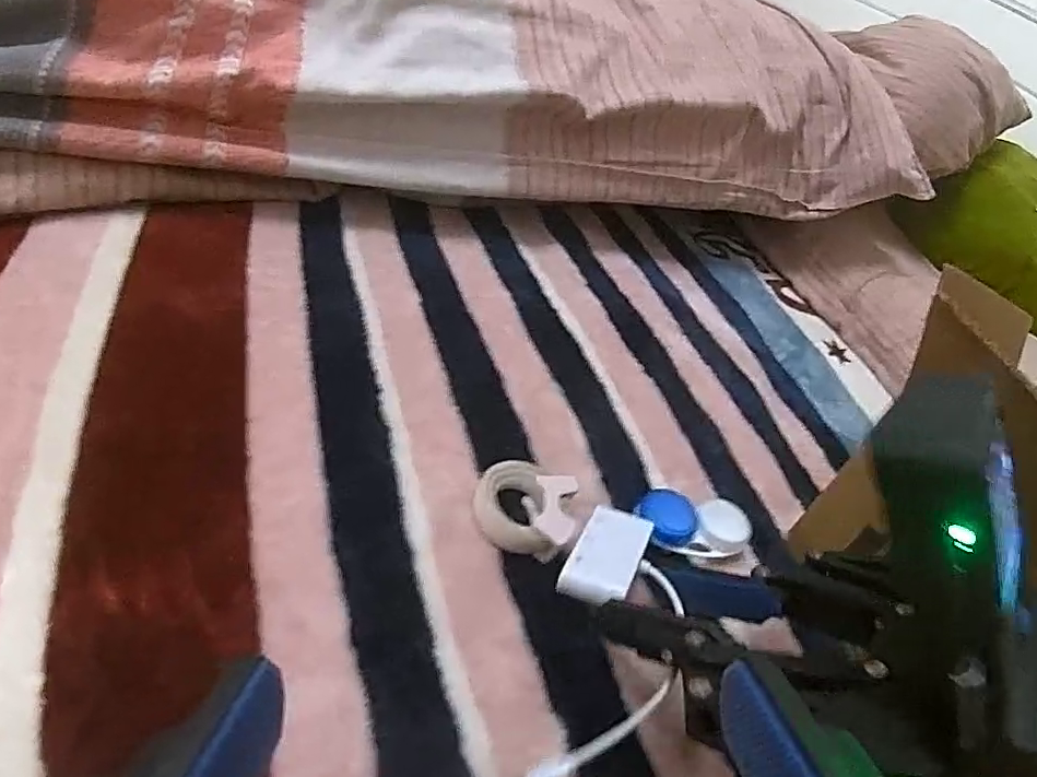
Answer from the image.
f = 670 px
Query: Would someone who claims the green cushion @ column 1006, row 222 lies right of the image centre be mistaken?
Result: No.
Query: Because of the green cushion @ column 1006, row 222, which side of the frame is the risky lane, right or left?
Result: Right.
